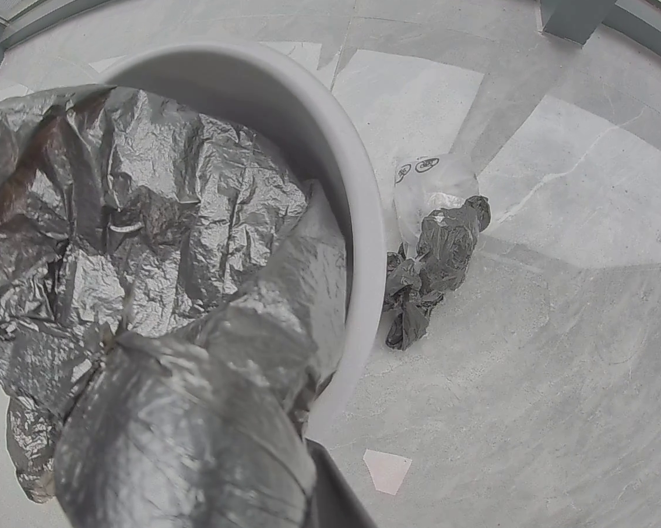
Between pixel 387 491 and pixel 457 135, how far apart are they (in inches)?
17.43

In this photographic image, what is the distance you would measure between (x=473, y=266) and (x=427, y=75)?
243 millimetres

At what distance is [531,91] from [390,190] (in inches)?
9.35

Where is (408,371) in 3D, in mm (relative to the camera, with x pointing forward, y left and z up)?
(329, -91, -121)

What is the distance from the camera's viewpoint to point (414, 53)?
1.149ft

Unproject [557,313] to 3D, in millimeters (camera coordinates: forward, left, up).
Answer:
(309, -267, -53)

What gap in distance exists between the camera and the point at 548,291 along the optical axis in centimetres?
31.3

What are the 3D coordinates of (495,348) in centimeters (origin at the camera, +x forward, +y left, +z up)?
(31.7, -19.0, -9.3)

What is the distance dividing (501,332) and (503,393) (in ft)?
0.238

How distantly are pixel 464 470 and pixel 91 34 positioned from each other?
3.430 feet

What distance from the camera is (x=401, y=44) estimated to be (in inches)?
13.92

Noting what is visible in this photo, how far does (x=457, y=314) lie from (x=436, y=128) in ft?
0.716

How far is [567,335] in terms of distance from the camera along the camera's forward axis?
305mm

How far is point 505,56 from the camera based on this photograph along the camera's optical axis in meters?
0.333

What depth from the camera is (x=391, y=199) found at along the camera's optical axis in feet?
1.140

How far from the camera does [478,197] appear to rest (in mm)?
265

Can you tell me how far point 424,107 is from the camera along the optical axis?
1.134 feet

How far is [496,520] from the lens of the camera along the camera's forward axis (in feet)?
0.962
